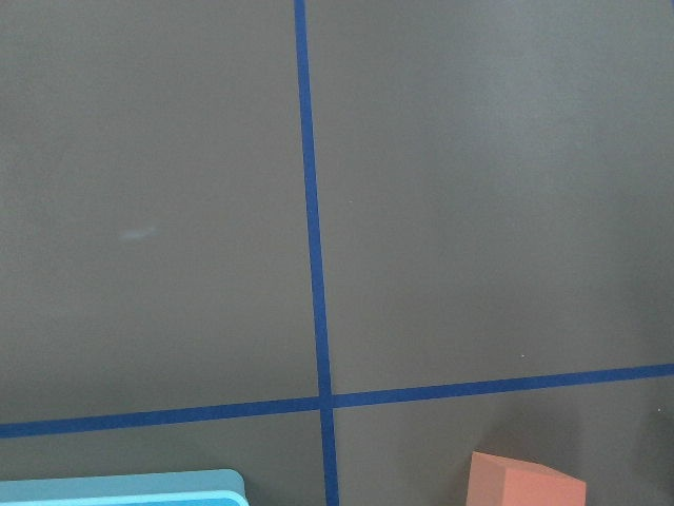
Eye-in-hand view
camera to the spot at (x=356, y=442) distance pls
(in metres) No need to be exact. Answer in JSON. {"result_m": 0.35}
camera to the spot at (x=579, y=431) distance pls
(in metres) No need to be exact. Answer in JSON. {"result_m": 0.38}
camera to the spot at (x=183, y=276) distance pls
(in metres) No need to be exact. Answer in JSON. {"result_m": 0.36}
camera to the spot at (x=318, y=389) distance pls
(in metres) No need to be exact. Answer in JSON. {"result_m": 0.35}
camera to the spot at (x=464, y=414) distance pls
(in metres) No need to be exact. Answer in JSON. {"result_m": 0.37}
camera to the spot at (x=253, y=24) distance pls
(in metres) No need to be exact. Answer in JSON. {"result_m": 0.40}
